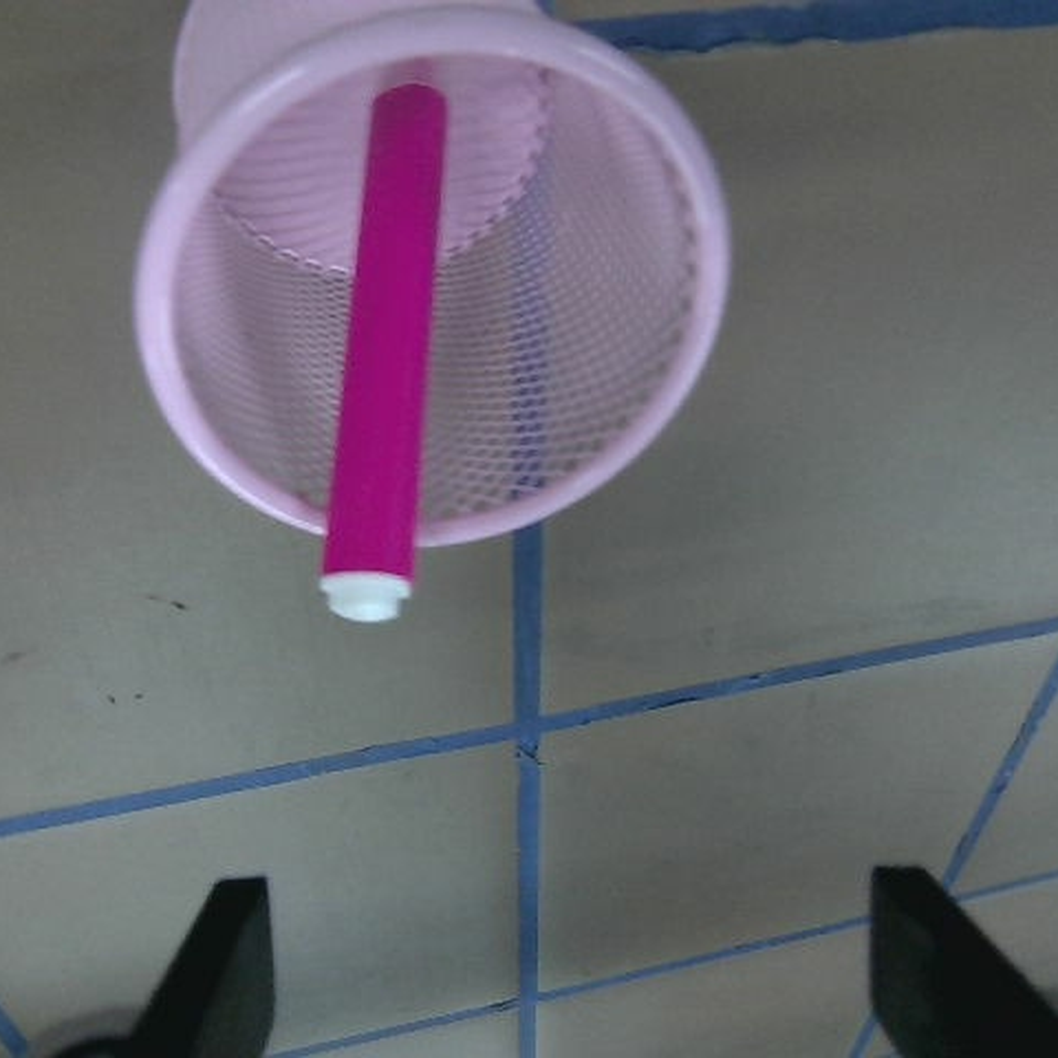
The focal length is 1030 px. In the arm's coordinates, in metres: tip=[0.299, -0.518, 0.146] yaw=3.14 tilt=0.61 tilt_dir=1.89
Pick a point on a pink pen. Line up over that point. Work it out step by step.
Pink pen: pixel (369, 552)
Where the gripper would land: (404, 387)
Error right in the picture ≈ -0.021 m
Error up in the picture ≈ 0.039 m, after correcting for the viewing angle (in raw pixels, the point is below the landing spot)
Picture right, in the arm's axes = (cos(yaw), sin(yaw)) = (cos(3.14), sin(3.14)) = (-1.000, 0.002)
Picture up, in the arm's axes = (-sin(yaw), cos(yaw)) = (-0.002, -1.000)
Move = error right × picture right + error up × picture up = -0.021 × (-1.000, 0.002) + 0.039 × (-0.002, -1.000) = (0.021, -0.039) m
New position = tip + move = (0.299, -0.518) + (0.021, -0.039) = (0.320, -0.557) m
Distance to move = √(0.021² + (-0.039)²) = 0.044 m
Already lined up (within 0.02 m)? 0.044 ≥ 0.02, so no
